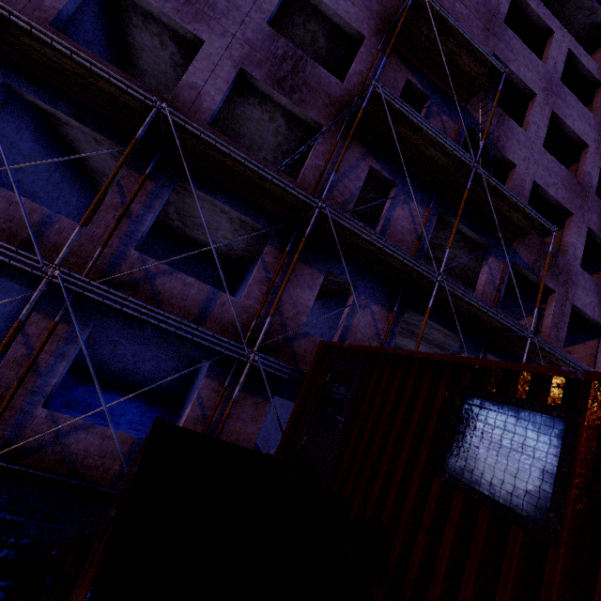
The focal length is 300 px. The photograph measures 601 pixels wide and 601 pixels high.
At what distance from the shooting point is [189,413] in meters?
7.57

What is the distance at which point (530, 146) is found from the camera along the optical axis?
42.9ft

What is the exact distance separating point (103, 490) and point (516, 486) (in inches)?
311

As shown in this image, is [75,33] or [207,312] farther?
[75,33]

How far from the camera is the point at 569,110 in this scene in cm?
1433

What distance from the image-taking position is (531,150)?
1311cm

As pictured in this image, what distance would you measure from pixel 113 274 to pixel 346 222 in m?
5.88

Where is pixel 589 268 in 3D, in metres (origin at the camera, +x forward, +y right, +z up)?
(16.41, 15.77, 1.77)

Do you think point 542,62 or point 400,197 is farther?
point 542,62

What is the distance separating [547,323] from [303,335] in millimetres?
11070

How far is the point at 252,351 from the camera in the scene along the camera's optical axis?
6477 mm

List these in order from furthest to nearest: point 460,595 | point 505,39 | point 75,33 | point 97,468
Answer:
point 505,39 > point 75,33 > point 97,468 > point 460,595

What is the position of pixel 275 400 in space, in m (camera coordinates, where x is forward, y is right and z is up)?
(15.06, -1.25, -5.01)

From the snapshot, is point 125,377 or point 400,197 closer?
point 400,197

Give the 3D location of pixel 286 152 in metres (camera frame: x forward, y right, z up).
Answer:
(12.23, -0.55, 6.02)

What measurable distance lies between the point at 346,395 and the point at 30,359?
21.8ft

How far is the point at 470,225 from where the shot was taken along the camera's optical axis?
11.5 meters

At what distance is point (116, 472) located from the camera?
22.8 feet

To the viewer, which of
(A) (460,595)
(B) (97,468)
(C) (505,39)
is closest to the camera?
(A) (460,595)

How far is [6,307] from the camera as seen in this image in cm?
1165

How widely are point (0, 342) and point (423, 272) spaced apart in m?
16.5

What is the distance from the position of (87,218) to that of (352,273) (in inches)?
271

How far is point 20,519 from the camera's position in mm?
4969
